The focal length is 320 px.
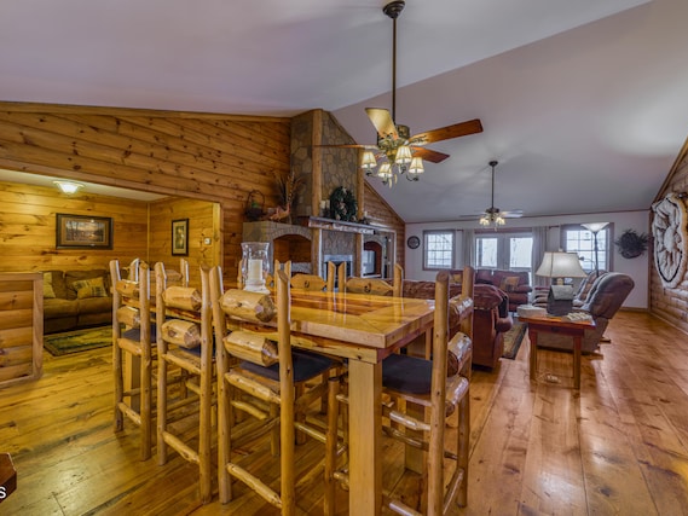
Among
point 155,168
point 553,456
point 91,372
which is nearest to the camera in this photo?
point 553,456

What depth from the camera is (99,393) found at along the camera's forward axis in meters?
2.48

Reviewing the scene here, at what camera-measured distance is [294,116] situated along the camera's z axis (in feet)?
17.6

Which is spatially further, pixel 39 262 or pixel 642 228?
pixel 642 228

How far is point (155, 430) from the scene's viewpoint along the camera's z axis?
203 centimetres

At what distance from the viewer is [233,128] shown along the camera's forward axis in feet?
14.8

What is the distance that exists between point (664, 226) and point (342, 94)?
5702mm

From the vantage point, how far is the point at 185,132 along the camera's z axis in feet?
12.9

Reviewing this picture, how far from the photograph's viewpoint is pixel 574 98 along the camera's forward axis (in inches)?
178

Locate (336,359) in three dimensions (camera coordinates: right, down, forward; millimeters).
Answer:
(-39, 497, 1570)

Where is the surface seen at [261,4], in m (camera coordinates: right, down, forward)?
(-0.57, -1.75, 2.19)

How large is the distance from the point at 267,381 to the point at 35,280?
9.31 ft

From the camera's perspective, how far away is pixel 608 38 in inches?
138

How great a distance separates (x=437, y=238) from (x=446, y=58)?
617 cm

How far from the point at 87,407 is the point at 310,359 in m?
1.94

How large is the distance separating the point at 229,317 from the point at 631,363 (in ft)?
13.8

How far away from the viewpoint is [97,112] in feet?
10.3

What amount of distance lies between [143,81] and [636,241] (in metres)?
9.15

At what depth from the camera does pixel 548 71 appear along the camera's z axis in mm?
4134

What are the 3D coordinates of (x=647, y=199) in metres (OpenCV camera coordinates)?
(6.10, -1.17, 6.77)

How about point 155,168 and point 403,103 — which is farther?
point 403,103

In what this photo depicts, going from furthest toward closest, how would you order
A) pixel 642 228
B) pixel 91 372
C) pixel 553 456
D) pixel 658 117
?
pixel 642 228
pixel 658 117
pixel 91 372
pixel 553 456

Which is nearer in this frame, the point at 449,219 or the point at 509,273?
the point at 509,273
